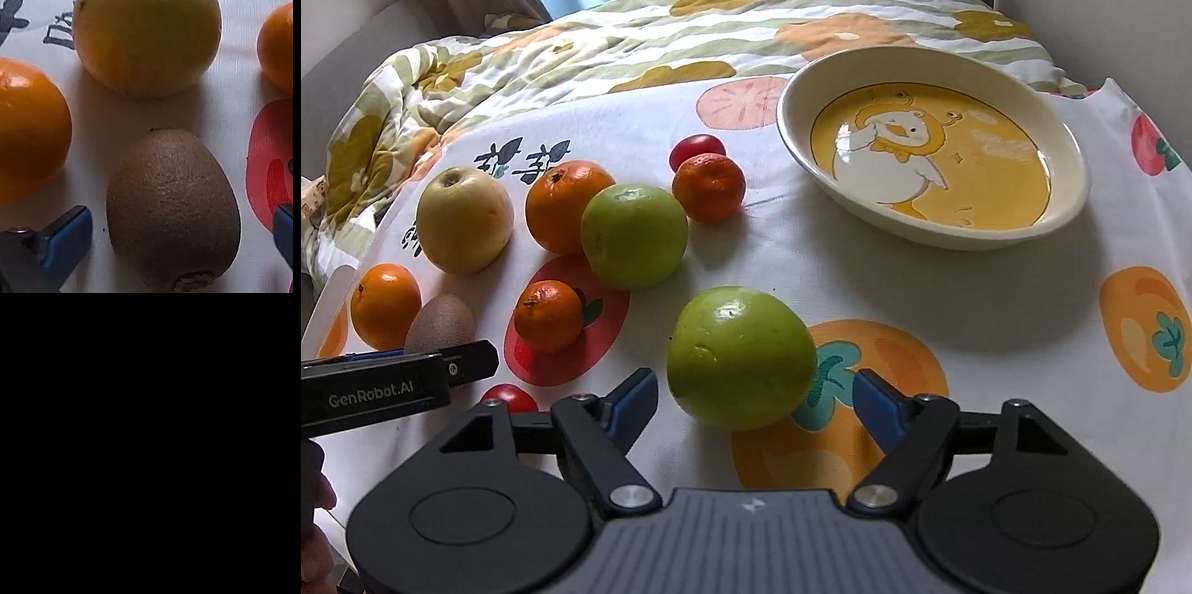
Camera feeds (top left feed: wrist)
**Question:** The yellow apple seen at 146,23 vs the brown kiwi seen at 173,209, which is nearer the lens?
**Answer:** brown kiwi

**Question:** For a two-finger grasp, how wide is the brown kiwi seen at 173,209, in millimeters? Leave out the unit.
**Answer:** 49

